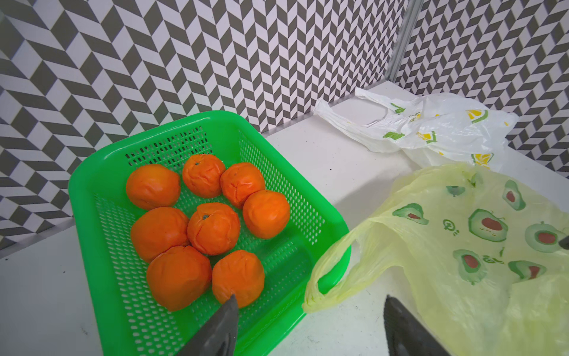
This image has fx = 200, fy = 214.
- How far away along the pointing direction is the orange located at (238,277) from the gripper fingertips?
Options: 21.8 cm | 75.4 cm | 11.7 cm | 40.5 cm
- 11.7 cm
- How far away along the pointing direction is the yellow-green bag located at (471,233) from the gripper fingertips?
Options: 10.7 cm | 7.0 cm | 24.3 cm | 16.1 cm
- 16.1 cm
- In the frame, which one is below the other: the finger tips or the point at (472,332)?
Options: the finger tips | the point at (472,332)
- the point at (472,332)
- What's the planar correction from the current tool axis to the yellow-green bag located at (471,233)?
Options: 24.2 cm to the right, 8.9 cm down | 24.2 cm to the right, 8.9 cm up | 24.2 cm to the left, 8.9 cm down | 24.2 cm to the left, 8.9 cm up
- 24.2 cm to the right, 8.9 cm down
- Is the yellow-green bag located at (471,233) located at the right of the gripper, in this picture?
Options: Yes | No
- Yes
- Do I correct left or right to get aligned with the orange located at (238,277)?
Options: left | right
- left
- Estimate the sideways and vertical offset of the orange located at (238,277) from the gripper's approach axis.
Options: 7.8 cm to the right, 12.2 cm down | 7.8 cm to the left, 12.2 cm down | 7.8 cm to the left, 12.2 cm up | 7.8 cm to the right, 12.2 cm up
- 7.8 cm to the left, 12.2 cm down
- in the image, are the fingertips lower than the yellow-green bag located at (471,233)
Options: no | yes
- yes
